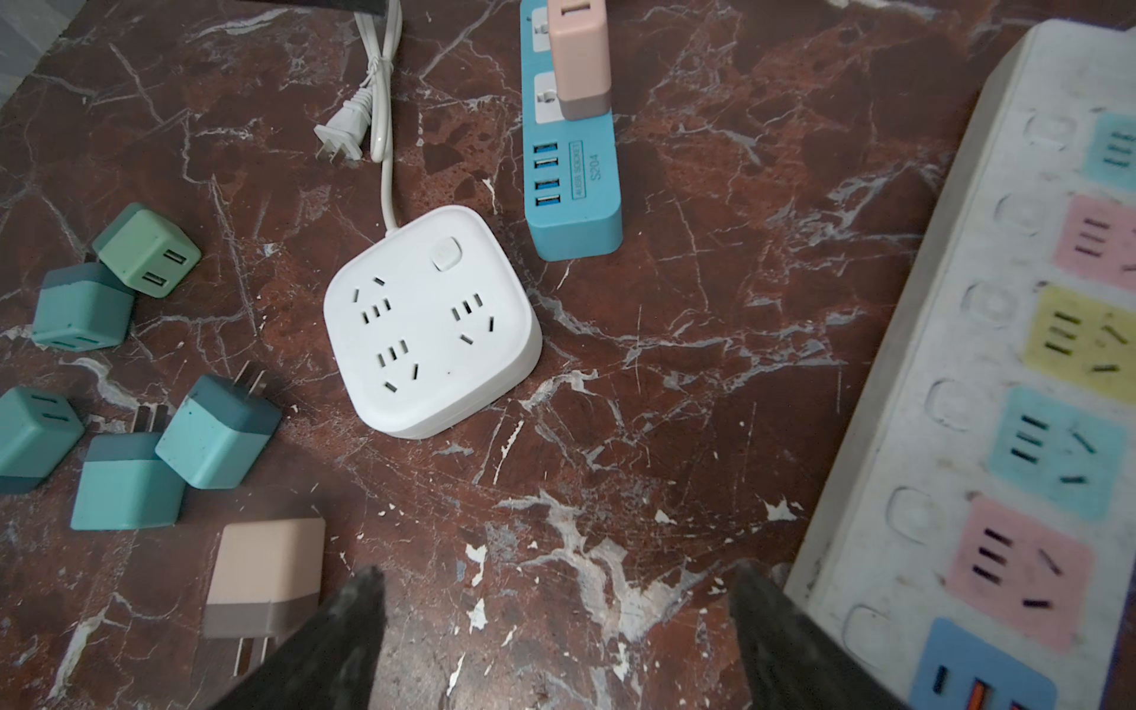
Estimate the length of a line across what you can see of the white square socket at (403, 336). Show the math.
Physical size ≈ 9.8 cm
Edges: (339, 370), (518, 278)
Size in the image = sqrt((518 - 339)^2 + (370 - 278)^2) = 201 px
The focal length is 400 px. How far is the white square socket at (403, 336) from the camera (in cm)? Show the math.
Distance = focal length * physical size / size in the image = 400 * 9.8 / 201 = 19.5 cm
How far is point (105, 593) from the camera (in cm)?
22.1
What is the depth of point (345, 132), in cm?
26.0
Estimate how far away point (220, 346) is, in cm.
25.4
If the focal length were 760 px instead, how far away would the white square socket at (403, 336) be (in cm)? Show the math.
Distance = focal length * physical size / size in the image = 760 * 9.8 / 201 = 37.1 cm
